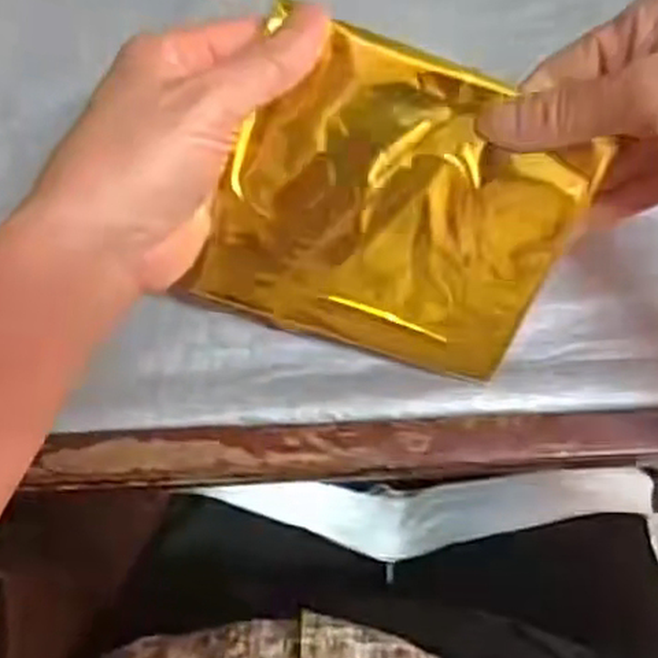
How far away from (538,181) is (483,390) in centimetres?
10.1

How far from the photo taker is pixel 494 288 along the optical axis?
1.169 ft

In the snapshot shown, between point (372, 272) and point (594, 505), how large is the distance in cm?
30.8

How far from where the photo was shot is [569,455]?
15.14 inches

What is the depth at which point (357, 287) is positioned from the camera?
1.173 ft

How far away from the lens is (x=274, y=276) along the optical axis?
354 mm

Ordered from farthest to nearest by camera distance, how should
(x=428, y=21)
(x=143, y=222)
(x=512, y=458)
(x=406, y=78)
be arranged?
(x=428, y=21) > (x=512, y=458) > (x=406, y=78) > (x=143, y=222)

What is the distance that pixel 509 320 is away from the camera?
36.1cm

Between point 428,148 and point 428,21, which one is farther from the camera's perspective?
point 428,21

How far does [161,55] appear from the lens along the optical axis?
31.4cm

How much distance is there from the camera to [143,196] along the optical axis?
0.29 meters

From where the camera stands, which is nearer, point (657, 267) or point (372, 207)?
point (372, 207)

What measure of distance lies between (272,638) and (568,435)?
154 mm

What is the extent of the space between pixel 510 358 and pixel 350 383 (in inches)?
2.97

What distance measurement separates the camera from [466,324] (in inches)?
14.29

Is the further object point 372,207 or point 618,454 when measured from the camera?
point 618,454

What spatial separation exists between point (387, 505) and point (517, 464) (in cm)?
22.4

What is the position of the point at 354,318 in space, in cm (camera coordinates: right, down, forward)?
(1.1, -0.4, 36.3)

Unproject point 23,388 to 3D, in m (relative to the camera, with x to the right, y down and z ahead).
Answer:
(-0.105, 0.021, 0.294)

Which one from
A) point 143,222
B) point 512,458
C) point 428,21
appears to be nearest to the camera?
point 143,222

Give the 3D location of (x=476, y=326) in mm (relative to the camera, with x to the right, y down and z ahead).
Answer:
(62, -1, 363)

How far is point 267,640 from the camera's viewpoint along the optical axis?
361 mm
